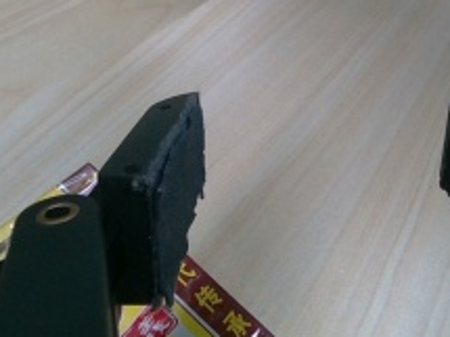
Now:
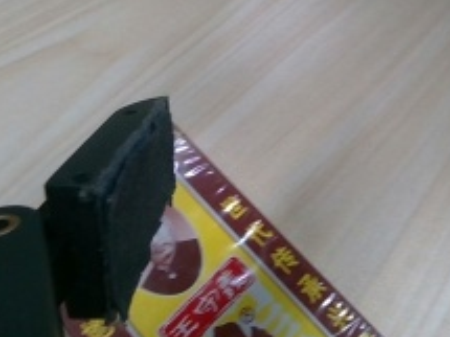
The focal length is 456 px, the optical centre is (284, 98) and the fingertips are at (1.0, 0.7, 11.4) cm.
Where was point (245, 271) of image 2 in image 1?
[168, 314]
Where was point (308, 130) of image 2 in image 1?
[232, 162]
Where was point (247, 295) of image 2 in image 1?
out of view
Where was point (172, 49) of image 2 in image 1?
[91, 83]
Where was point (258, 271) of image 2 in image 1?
[181, 312]
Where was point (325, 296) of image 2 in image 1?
[251, 332]
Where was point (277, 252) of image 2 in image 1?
[201, 291]
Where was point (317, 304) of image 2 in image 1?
out of view
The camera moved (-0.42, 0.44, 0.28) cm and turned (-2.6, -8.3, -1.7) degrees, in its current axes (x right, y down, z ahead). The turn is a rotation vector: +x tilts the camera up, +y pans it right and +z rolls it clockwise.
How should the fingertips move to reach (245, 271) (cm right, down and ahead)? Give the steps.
Match in image 1: (168, 314)
Lens distortion: small
With the camera's turn undone = (168, 314) rotated by (2.6, 8.3, 1.7) degrees = (232, 282)
Parallax in x = 232 − 245 = -13 px
Pixels from centre = 232 − 284 = -52 px
Depth = (focal length × move right − pixels from centre × move ahead) ÷ parallax = (456 × (-0.42) − (-52) × 0.28) ÷ (-13) = (-191.52 − (-14.56)) ÷ (-13) = -176.96 ÷ (-13) = 13.6 cm
Right of the camera = (x − centre x) × depth ÷ focal length = (245 − 284) × 13.6 ÷ 456 = -1.2 cm
Down from the camera = (y − centre y) × depth ÷ focal length = (271 − 98) × 13.6 ÷ 456 = 5.2 cm
From the fingertips = (right, down, depth) − fingertips = (-1.2, 5.2, 13.6) − (1.0, 0.7, 11.4) = (-2.2, 4.5, 2.2) cm
Is that point where the fingertips would close? no
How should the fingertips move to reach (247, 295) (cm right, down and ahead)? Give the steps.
Match in image 1: out of view, so can't triangulate
Estimated depth ≈ 12.8 cm
Right of the camera = (x − centre x) × depth ÷ focal length = (247 − 284) × 12.8 ÷ 456 = -1.0 cm
Down from the camera = (y − centre y) × depth ÷ focal length = (295 − 98) × 12.8 ÷ 456 = 5.5 cm
From the fingertips = (right, down, depth) − fingertips = (-1.0, 5.5, 12.8) − (1.0, 0.7, 11.4) = (-2.0, 4.8, 1.4) cm
Is that point where the fingertips would close? no
